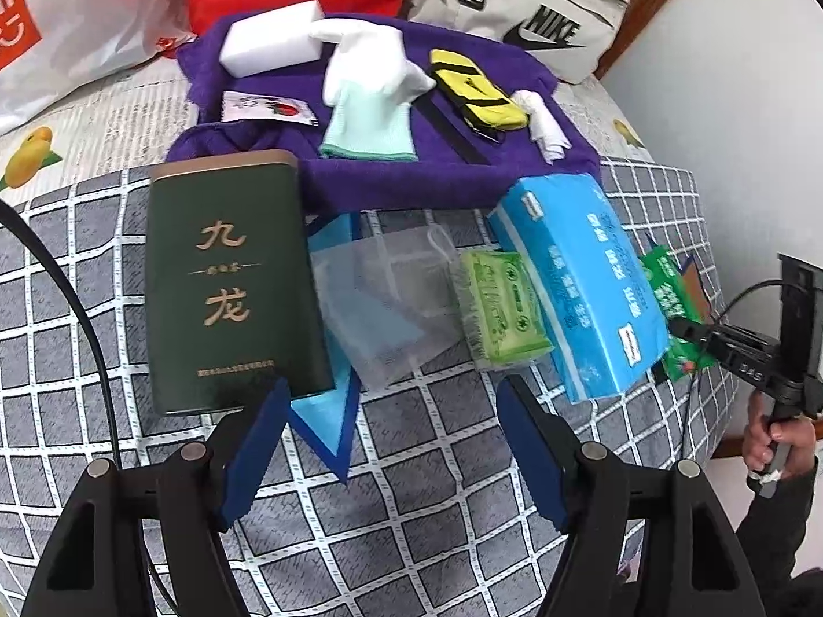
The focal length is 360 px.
Input: What does the green tissue pack at (500, 312) measure lengthwise? No need to be exact. Say it as you would aloud.
Output: seven centimetres
Input: At what distance from the camera does the blue tissue pack at (603, 318) appear? No need to be exact. Say it as you would aloud.
Output: nineteen centimetres
Input: Looking at this photo, is the green tissue pack at (500, 312) or the yellow pouch farther from where the picture was taken?
Output: the yellow pouch
